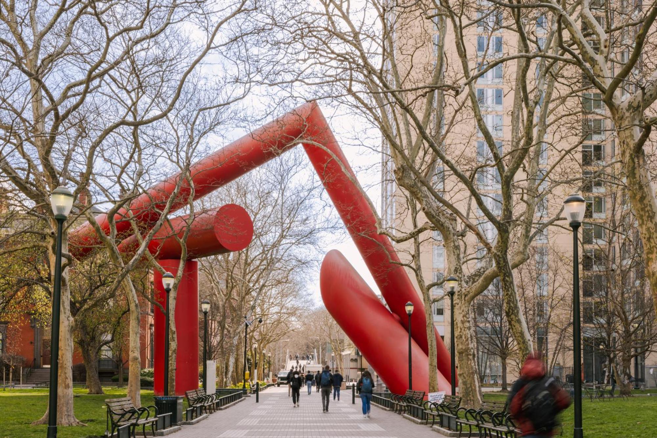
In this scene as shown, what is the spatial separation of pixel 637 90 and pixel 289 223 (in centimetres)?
2332

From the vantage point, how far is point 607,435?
48.5ft

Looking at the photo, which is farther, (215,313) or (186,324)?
(215,313)

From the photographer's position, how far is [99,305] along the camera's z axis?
90.7 ft

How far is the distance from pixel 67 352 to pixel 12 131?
216 inches

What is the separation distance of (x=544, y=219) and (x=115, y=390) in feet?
103

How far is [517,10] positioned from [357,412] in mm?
15682

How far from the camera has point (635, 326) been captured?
3700 centimetres

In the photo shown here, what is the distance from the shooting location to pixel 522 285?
3656cm

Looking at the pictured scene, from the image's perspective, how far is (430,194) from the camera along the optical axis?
2392cm

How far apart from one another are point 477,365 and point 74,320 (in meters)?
18.4

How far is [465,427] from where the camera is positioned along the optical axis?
16625 mm

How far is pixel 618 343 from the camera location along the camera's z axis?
38.4 m

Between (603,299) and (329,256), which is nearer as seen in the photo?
(329,256)

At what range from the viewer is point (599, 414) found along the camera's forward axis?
2005 centimetres

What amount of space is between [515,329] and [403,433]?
142 inches

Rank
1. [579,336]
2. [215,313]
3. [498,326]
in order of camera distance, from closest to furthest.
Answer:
[579,336], [498,326], [215,313]

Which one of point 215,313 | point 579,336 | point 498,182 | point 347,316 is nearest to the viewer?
point 579,336

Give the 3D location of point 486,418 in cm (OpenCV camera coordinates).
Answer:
(344, 433, 1543)

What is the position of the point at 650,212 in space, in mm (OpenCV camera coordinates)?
(4819, -93, 10609)

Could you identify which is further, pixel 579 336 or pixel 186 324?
pixel 186 324

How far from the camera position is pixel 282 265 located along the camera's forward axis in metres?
38.8

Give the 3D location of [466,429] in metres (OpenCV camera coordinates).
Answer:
(3.15, 4.79, 16.14)
